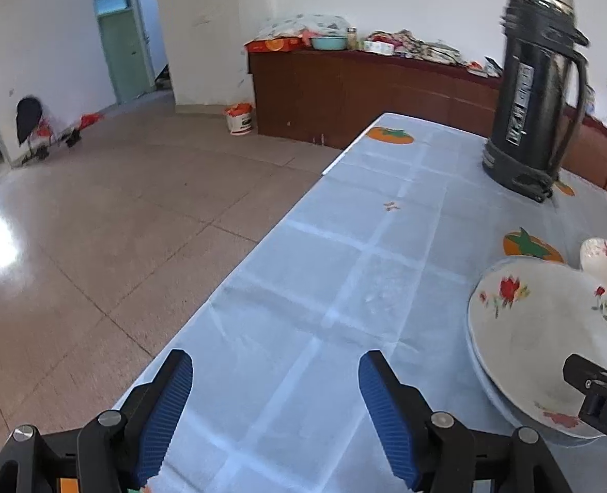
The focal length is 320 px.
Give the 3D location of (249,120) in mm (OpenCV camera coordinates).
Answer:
(-488, -1196, 2809)

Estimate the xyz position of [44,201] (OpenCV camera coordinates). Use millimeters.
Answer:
(-2383, -482, 2218)

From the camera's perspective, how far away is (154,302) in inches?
52.15

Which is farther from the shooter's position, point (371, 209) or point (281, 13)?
point (281, 13)

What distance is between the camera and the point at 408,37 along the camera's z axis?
6.285ft

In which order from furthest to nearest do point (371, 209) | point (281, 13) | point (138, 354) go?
point (281, 13) → point (138, 354) → point (371, 209)

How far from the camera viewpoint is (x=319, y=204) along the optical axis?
362 millimetres

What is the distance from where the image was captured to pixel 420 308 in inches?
9.70

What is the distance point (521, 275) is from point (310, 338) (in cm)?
19.0

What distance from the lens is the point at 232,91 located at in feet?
9.899

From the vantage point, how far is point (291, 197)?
1.931 m

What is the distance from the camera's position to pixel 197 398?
19.0 centimetres

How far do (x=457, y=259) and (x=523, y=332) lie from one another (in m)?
0.105

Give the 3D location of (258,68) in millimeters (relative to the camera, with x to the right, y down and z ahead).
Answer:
(-338, -1470, 2308)

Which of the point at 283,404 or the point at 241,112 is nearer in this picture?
the point at 283,404

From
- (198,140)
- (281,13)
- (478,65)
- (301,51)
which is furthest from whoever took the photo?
(198,140)

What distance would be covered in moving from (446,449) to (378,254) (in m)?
0.242

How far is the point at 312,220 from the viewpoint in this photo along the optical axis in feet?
1.108

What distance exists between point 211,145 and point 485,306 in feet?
9.118

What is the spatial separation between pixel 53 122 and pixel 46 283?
390.4 cm

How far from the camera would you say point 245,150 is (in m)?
2.515

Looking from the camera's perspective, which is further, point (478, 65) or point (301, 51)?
point (301, 51)

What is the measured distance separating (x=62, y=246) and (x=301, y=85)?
209.8 centimetres
